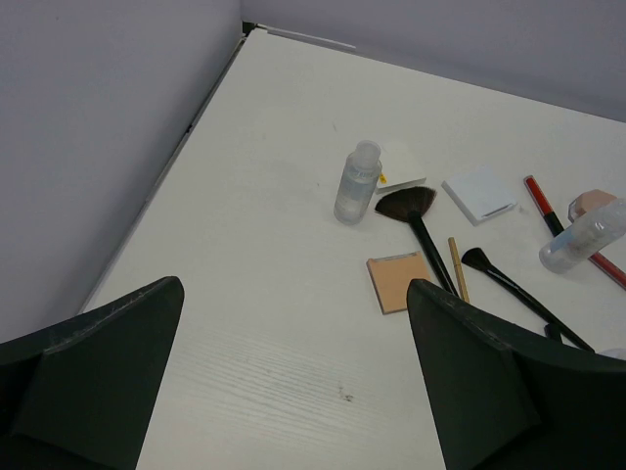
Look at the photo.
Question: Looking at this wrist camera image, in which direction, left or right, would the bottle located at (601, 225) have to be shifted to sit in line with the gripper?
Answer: Left.

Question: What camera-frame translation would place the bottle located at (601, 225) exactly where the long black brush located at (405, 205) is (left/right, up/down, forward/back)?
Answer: Left 18.5 cm, up 3.0 cm and forward 9.6 cm.

